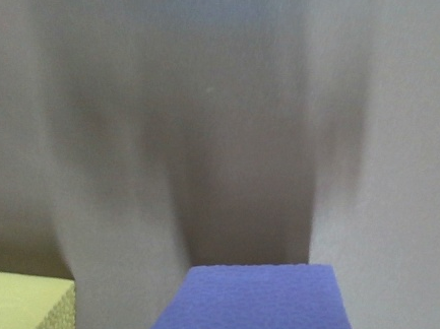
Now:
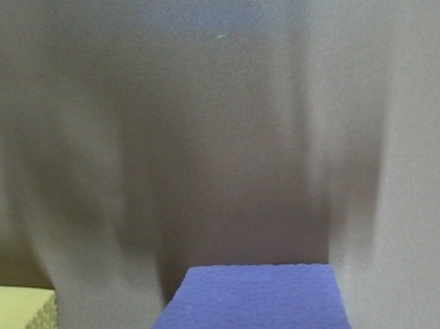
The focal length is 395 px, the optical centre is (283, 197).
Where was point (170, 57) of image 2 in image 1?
[170, 104]
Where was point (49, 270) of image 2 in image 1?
[70, 261]
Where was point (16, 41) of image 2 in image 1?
[55, 91]
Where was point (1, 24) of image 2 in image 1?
[45, 79]
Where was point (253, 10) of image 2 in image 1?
[234, 71]
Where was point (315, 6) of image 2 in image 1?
[282, 69]
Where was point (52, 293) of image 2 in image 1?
[71, 285]
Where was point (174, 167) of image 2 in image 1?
[171, 187]
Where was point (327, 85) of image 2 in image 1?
[292, 128]
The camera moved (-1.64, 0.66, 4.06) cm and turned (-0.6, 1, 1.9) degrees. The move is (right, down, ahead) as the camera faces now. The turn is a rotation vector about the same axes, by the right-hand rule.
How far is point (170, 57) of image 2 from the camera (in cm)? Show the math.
Match in image 1: (170, 104)
Lens distortion: small
With the camera's turn undone = (170, 104) rotated by (0.6, -1, -1.9) degrees = (159, 103)
Parallax in y = 103 - 57 = 46 px
Pixels from centre = 103 - 197 = -94 px
Depth = (focal length · move down - pixels from centre · move ahead) / parallax = (395 · 0.66 - (-94) · 4.06) / 46 = (260.7 - (-381.64)) / 46 = 642.34 / 46 = 14.0 cm
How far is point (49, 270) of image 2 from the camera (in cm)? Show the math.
Match in image 1: (70, 261)
Lens distortion: small
With the camera's turn undone = (70, 261) rotated by (0.6, -1, -1.9) degrees = (64, 265)
Parallax in x = 64 - 49 = 15 px
Pixels from centre = 64 - 283 = -219 px
Depth = (focal length · move right - pixels from centre · move ahead) / parallax = (395 · (-1.64) - (-219) · 4.06) / 15 = (-647.8 - (-889.14)) / 15 = 241.34 / 15 = 16.1 cm
